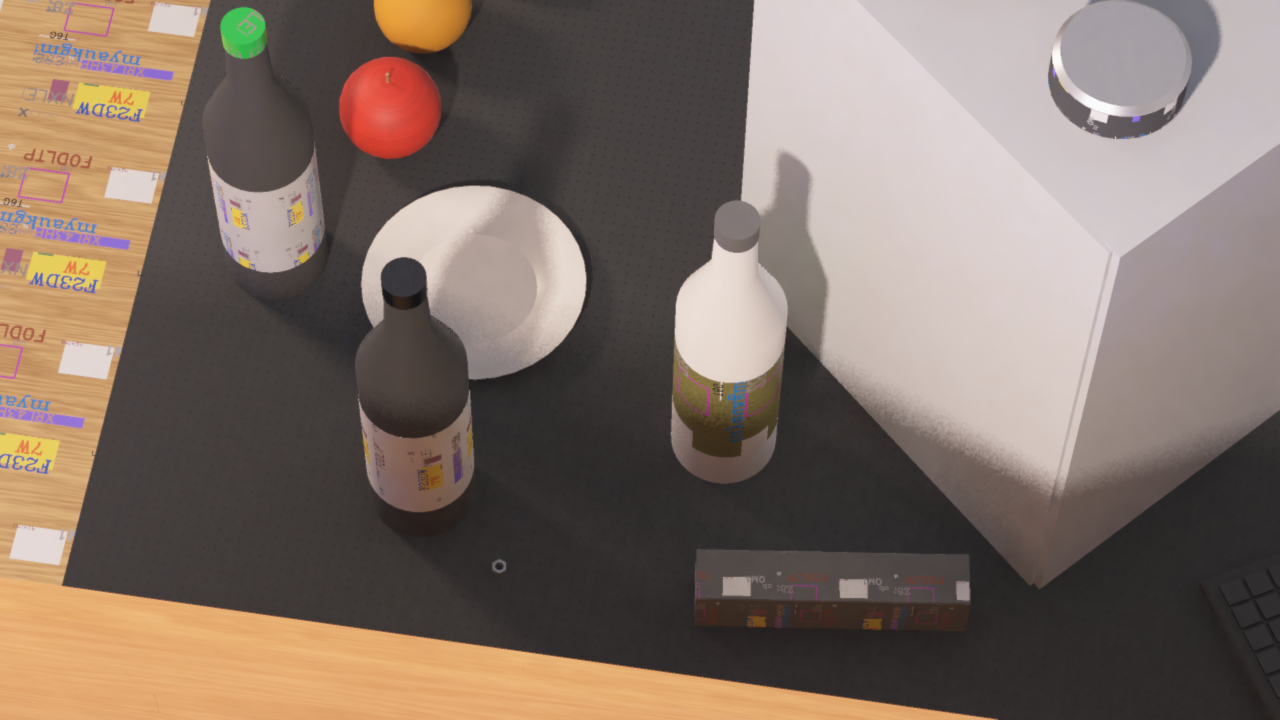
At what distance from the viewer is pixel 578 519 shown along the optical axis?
2624 millimetres

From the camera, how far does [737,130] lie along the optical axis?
2.788 m

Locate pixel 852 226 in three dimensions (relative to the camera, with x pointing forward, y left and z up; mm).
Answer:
(2499, -145, 91)

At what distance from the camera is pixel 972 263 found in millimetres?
2372

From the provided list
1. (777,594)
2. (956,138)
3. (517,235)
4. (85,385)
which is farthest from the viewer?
(85,385)

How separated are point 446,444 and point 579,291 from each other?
0.237 metres

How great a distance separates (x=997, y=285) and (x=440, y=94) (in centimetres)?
60.4

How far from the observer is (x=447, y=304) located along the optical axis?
8.876ft

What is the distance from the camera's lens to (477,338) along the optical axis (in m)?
2.692

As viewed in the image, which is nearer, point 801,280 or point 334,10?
point 801,280

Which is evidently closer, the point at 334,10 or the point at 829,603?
the point at 829,603

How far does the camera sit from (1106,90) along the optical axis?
7.278 feet

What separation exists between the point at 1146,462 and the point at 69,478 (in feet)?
3.994

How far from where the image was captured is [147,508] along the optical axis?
2625 millimetres

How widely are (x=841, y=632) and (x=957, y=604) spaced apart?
0.090 metres

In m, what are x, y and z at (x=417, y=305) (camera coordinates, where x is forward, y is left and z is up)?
(2.380, 0.144, 0.035)

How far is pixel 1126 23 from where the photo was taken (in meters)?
2.242

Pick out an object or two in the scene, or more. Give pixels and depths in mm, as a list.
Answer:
- plate (486, 273): 2719 mm
